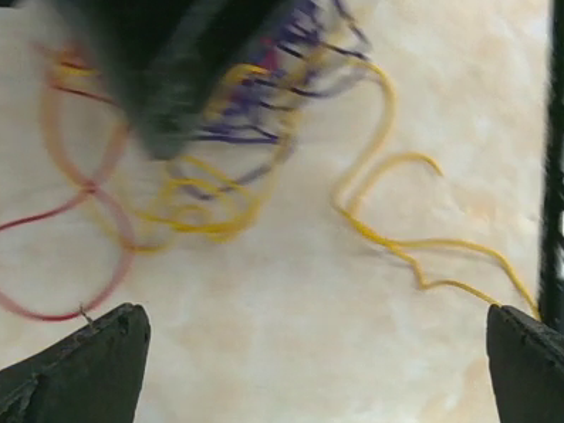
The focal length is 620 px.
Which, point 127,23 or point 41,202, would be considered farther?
point 41,202

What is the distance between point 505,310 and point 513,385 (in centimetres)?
2.4

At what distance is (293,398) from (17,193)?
5.92 inches

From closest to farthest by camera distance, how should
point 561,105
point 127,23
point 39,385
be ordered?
point 39,385 → point 127,23 → point 561,105

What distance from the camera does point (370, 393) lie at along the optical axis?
0.880ft

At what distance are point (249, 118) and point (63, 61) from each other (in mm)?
83

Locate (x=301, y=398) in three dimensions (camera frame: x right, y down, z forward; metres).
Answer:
(0.009, 0.083, 0.270)

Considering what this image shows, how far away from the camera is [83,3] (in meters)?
0.117

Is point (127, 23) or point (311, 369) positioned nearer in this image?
point (127, 23)

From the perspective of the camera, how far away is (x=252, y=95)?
26.7cm

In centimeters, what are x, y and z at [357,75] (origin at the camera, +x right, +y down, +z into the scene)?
(3.3, -5.8, 26.5)

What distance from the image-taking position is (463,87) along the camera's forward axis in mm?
263

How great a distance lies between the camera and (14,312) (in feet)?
0.901

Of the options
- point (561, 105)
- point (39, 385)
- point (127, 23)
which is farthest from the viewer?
point (561, 105)

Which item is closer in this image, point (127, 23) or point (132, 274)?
point (127, 23)

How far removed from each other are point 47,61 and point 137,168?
5.9cm

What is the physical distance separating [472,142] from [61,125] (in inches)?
6.99

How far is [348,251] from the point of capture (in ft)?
0.877

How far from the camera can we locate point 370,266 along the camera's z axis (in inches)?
10.51

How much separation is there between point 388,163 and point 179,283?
4.13 inches

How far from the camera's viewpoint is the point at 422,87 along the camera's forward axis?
264 millimetres

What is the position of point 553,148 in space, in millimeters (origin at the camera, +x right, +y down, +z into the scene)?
(118, -27, 262)

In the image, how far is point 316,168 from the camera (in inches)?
10.52
